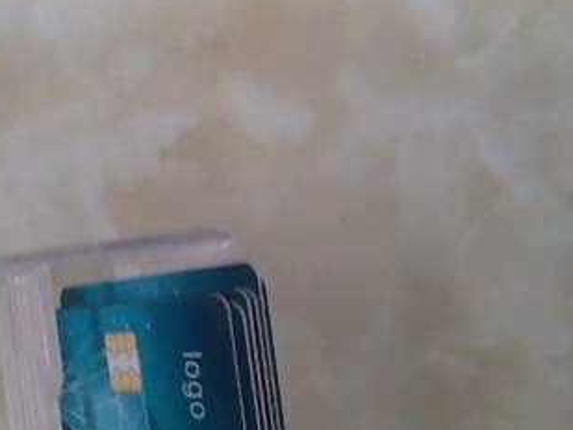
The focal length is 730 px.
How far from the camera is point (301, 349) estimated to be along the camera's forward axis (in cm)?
19.2

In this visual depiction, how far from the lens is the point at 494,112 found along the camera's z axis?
209 millimetres

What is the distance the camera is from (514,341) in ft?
0.669

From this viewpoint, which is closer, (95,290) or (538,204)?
(95,290)

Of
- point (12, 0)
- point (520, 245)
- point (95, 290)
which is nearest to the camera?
point (95, 290)

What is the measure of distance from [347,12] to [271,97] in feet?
0.105

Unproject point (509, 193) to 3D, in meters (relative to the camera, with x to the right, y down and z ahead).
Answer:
(0.061, -0.006, 0.208)

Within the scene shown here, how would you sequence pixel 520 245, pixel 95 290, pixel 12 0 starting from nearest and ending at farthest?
pixel 95 290, pixel 12 0, pixel 520 245

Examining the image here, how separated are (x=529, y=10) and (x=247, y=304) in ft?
0.447

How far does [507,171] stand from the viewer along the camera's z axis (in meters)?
0.208

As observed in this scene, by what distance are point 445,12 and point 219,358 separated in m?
0.131

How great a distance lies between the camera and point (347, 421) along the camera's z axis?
19.2 cm

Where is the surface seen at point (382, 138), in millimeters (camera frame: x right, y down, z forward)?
(26, -21, 202)

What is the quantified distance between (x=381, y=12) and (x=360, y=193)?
0.165 feet

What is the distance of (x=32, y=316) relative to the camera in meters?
0.178

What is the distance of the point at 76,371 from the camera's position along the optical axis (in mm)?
135

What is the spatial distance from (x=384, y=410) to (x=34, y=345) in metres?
0.093

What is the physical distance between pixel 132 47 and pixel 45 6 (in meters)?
0.025

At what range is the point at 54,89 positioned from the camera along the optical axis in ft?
0.607

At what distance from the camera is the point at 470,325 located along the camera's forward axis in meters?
0.202

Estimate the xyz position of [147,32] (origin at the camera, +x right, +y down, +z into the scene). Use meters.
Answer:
(-0.037, -0.048, 0.191)

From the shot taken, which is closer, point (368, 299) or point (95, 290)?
point (95, 290)
